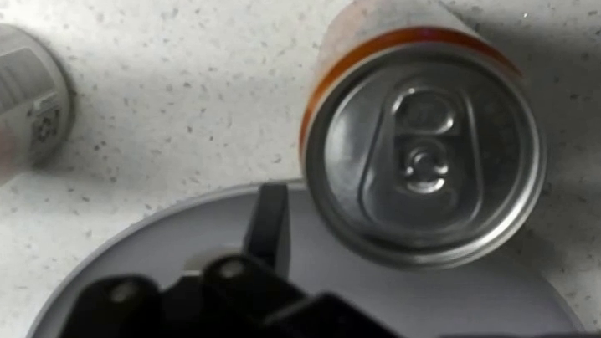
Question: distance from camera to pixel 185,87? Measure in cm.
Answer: 24.3

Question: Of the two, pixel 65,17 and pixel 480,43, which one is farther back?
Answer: pixel 65,17

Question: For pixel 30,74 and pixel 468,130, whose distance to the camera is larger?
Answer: pixel 30,74

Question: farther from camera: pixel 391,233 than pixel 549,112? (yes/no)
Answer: no

